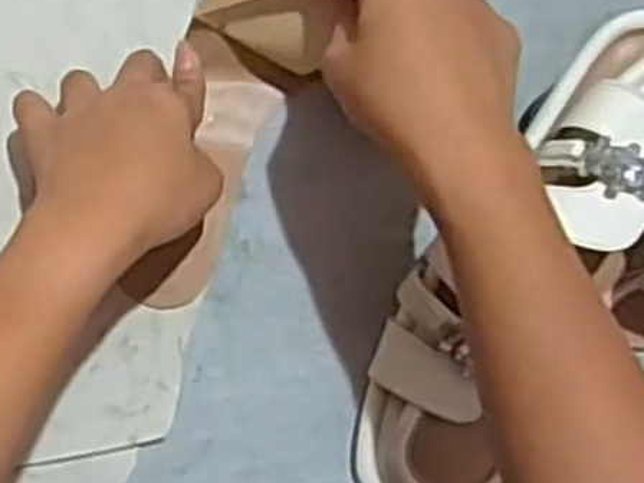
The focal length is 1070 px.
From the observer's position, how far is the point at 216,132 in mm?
507

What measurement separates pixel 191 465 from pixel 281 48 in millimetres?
194

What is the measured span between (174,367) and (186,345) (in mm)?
11

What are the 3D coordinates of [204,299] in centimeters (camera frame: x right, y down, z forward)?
(-5.5, 2.7, 49.8)

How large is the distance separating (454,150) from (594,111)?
11.4 centimetres

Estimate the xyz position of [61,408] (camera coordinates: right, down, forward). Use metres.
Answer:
(-0.120, 0.077, 0.478)

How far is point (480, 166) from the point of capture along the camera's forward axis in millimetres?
385

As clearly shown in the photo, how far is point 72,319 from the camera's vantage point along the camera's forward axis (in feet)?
1.194

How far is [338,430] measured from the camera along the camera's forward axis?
0.506 meters

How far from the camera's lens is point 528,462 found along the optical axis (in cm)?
37.5

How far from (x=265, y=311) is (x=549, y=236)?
16.3 cm

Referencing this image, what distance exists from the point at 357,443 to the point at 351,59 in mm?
185

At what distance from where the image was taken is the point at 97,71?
0.495 metres

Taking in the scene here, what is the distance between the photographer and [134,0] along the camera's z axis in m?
0.506

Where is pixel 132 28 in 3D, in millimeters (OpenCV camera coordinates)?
(-90, -101, 502)

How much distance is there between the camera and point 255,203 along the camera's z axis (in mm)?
511

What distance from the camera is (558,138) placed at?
0.478 meters
